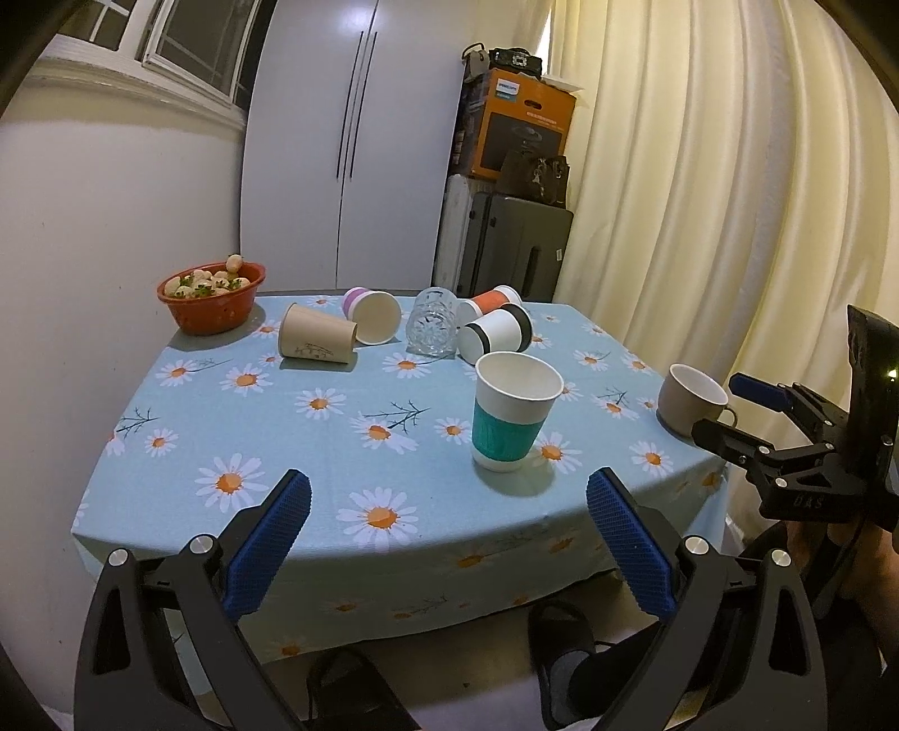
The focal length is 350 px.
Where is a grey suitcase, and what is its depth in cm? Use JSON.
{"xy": [516, 239], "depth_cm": 129.2}
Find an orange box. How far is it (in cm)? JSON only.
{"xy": [507, 110], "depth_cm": 116.0}
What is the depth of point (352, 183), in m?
1.419
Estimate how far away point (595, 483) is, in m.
0.105
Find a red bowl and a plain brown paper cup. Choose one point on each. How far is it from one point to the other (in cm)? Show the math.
Red bowl: pixel (217, 313), depth ≈ 40.0 cm
Plain brown paper cup: pixel (316, 336), depth ≈ 38.5 cm
Offset across the image ≈ 17.4 cm
Depth offset = 40.0 - 38.5 = 1.5 cm
Straight-line distance = sqrt(offset across the image^2 + depth offset^2) = sqrt(17.4^2 + 1.5^2) = 17.5 cm
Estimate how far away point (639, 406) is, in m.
0.446
